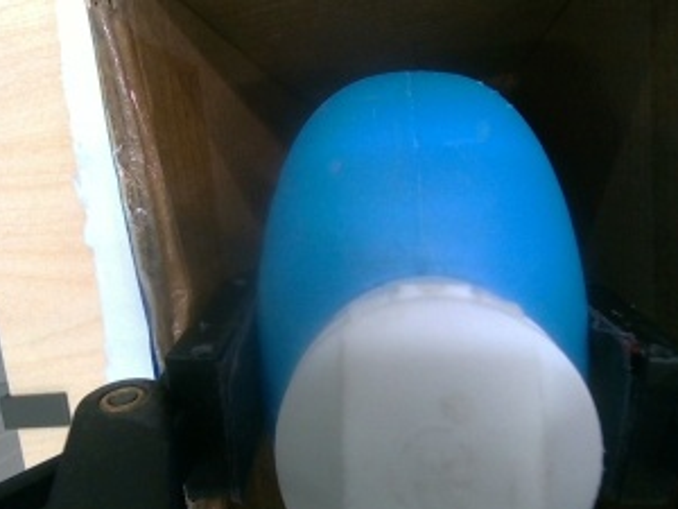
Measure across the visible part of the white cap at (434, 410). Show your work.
Actual size ≈ 3.6 cm
Edge pixels: (281, 410), (593, 410)
Apparent size = 593 − 281 = 312 px
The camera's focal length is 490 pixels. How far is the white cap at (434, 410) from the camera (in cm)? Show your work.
Distance = focal length × actual size ÷ apparent size = 490 × 3.6 ÷ 312 = 5.7 cm
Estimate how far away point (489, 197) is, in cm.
7.0
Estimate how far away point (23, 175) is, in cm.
27.9
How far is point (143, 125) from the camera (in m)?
0.081
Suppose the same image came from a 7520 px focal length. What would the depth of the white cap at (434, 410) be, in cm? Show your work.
Distance = focal length × actual size ÷ apparent size = 7520 × 3.6 ÷ 312 = 86.8 cm
